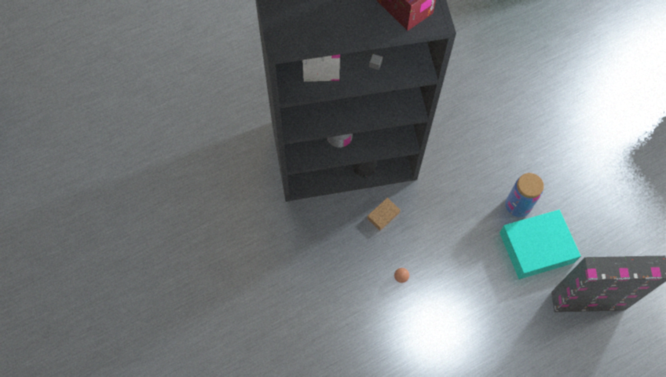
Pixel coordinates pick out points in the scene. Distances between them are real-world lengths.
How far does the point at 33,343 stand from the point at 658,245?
1.641m

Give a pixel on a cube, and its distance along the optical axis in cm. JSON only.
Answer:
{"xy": [375, 61], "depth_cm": 160.2}

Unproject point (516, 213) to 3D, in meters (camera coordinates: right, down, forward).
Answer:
(0.491, 0.066, 2.012)

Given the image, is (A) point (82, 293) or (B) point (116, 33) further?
(B) point (116, 33)

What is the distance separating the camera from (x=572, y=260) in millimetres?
1946

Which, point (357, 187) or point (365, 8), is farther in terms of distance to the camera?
point (357, 187)

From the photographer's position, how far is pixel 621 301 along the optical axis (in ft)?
6.058

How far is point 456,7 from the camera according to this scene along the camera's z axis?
2.319 metres

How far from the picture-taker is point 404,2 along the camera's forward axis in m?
1.400

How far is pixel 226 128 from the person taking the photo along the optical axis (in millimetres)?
2140

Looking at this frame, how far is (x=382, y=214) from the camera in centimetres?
201.0

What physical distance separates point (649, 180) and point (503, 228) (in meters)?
0.462

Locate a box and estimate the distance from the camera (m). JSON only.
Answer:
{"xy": [383, 214], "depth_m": 2.010}

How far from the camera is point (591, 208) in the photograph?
2049 mm

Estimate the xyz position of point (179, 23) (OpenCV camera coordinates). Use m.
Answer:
(-0.467, -0.502, 2.286)

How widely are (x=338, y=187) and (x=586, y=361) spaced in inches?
30.51

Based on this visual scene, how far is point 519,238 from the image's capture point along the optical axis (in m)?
1.951

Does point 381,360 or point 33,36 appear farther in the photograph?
point 33,36

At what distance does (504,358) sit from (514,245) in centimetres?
28.8
